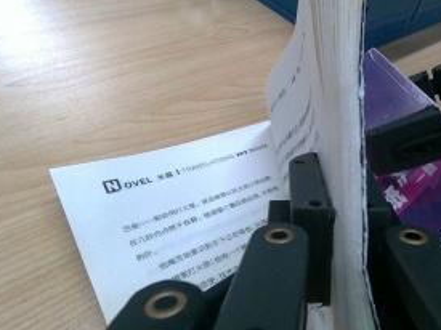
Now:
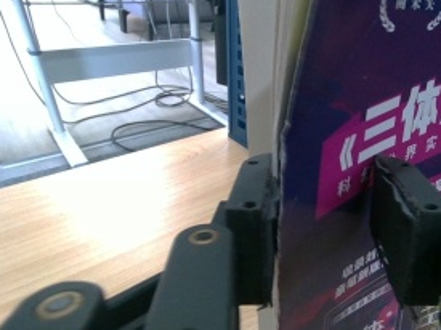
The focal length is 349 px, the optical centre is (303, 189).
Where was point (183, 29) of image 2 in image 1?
out of view
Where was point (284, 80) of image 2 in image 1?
moved
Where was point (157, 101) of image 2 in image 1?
out of view
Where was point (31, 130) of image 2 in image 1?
out of view
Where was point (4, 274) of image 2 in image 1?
out of view
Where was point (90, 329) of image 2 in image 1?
on the gripper
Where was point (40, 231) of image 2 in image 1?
out of view
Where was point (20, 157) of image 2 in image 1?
out of view
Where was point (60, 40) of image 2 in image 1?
out of view
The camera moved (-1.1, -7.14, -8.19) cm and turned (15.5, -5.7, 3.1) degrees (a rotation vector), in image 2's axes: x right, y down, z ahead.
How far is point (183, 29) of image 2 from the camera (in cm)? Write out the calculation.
Same point in image 1: out of view, so can't triangulate
Estimated depth ~ 280.2 cm
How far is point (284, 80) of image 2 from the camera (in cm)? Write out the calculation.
Same point in image 1: it moved, so can't triangulate
Estimated depth ~ 8.4 cm
